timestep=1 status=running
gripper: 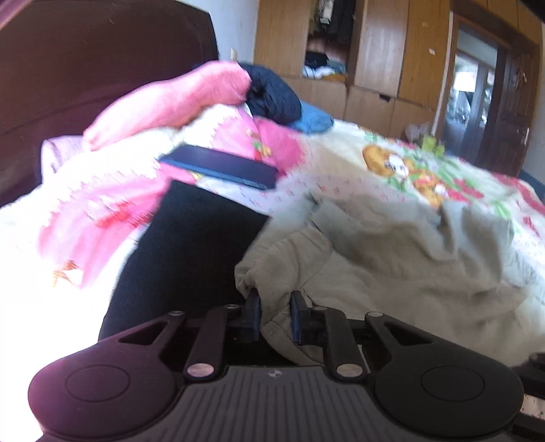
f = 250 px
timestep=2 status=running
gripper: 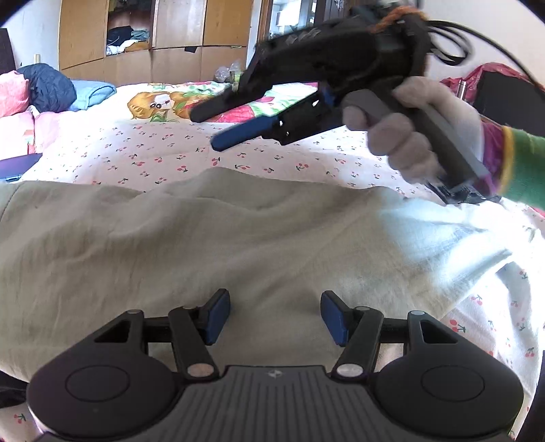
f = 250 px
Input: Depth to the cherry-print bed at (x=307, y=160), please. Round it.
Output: 33 cm
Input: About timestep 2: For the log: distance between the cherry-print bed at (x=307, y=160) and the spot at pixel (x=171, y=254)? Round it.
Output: 23 cm
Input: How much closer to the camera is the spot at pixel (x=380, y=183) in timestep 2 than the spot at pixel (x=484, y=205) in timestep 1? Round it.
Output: 17 cm
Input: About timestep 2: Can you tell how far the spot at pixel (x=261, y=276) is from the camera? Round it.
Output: 16 cm
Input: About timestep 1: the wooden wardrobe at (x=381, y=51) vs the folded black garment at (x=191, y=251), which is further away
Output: the wooden wardrobe
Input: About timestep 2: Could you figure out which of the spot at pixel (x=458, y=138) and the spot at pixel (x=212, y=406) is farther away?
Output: the spot at pixel (x=458, y=138)
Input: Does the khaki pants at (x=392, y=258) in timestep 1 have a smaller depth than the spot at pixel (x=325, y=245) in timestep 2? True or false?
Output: false
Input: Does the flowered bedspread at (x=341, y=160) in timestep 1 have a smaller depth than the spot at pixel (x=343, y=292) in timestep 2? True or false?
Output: false
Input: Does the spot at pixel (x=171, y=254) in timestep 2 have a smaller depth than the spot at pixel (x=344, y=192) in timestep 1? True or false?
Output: true
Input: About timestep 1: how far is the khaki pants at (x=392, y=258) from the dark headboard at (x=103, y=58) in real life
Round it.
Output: 78 cm
